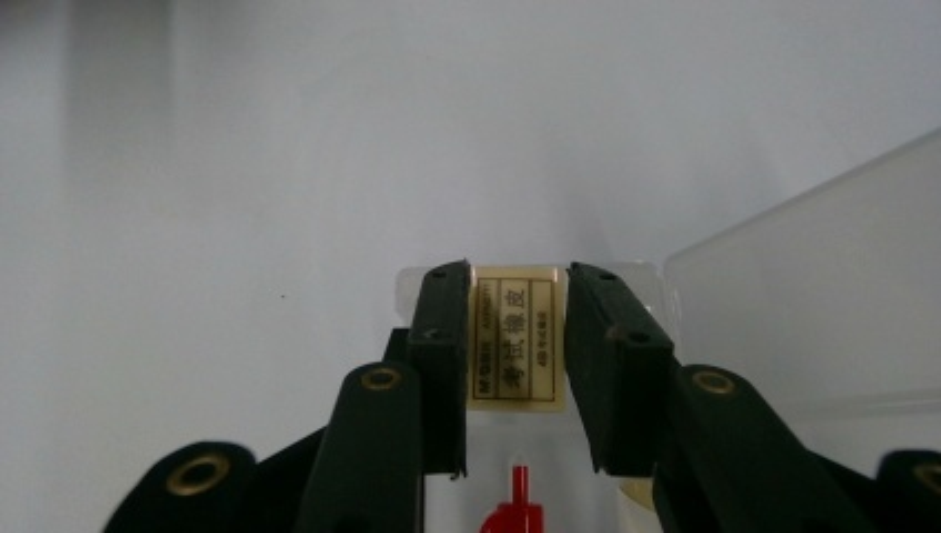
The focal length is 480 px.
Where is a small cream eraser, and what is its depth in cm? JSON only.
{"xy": [518, 294], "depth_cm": 9.7}
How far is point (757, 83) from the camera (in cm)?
18.0
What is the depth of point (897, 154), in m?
0.166
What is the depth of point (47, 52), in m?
0.193
